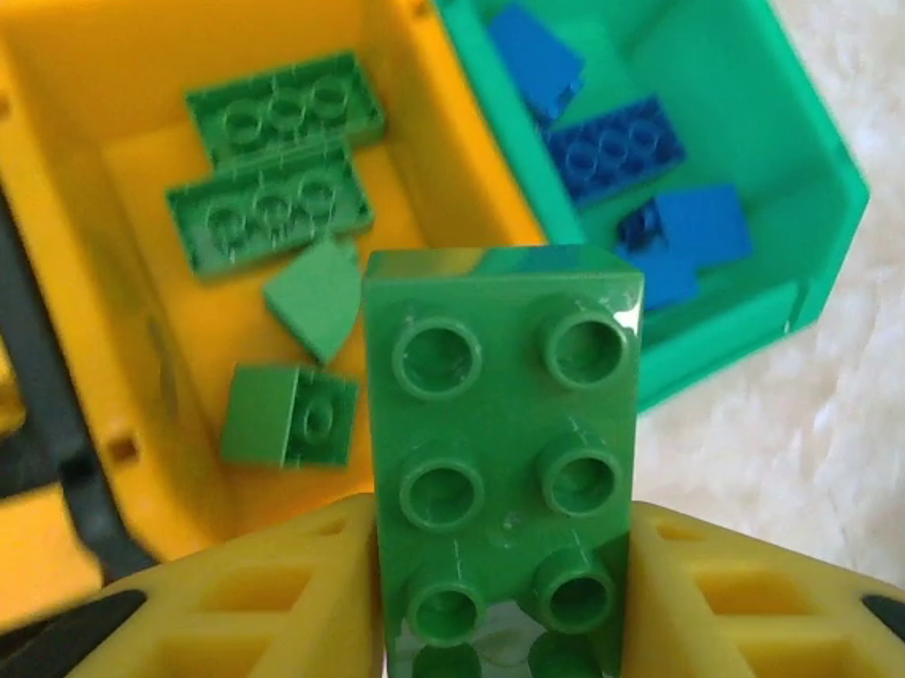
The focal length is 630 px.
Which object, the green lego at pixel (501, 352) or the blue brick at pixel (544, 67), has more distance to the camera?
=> blue brick
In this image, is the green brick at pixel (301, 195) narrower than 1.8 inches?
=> Yes.
